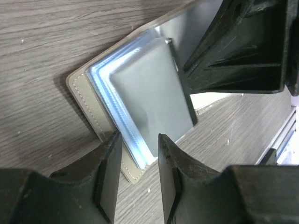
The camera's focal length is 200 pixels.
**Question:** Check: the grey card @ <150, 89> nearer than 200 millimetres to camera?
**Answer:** Yes.

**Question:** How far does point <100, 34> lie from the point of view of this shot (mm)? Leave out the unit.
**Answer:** 139

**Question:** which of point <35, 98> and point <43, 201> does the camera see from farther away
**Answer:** point <35, 98>

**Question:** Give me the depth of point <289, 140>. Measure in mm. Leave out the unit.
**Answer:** 539

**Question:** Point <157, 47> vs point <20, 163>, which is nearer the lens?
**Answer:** point <20, 163>

